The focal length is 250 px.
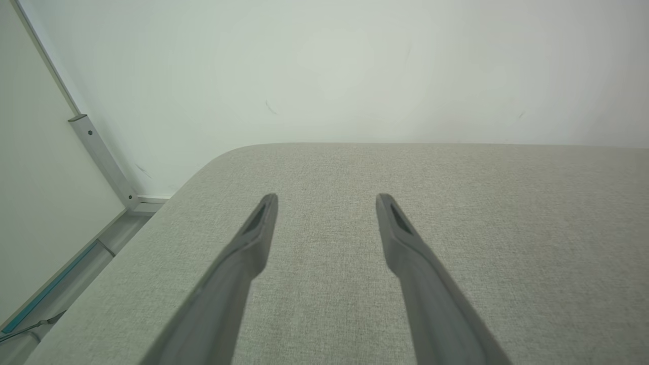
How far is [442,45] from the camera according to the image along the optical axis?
0.47m

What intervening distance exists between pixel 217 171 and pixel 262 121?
0.24m

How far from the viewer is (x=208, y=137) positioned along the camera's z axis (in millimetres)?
640

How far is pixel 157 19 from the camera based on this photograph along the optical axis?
0.50 metres

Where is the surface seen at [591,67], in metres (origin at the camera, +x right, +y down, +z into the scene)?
(0.529, -0.216, 0.454)

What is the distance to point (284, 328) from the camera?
182 mm

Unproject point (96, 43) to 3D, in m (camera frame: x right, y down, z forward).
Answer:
(-0.521, -0.306, 0.538)

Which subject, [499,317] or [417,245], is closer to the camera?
[417,245]

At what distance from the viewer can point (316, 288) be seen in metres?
0.20

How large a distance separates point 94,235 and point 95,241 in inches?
0.76

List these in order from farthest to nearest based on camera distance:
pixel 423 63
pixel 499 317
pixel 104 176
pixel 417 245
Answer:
pixel 104 176 → pixel 423 63 → pixel 499 317 → pixel 417 245

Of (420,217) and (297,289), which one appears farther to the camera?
(420,217)

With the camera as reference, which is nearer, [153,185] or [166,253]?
[166,253]

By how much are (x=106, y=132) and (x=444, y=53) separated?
2.860 feet

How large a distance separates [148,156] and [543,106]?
0.99 m

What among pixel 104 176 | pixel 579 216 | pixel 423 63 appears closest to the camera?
pixel 579 216

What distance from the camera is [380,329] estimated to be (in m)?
0.17

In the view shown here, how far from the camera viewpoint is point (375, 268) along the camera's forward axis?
212mm

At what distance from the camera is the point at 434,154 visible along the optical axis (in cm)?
37.4

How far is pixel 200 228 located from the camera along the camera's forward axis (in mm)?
280

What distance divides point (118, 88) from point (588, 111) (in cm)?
108.4

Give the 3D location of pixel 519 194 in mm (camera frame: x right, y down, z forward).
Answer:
(223, 21, 275)

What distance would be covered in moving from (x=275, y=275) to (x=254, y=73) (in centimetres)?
46.3
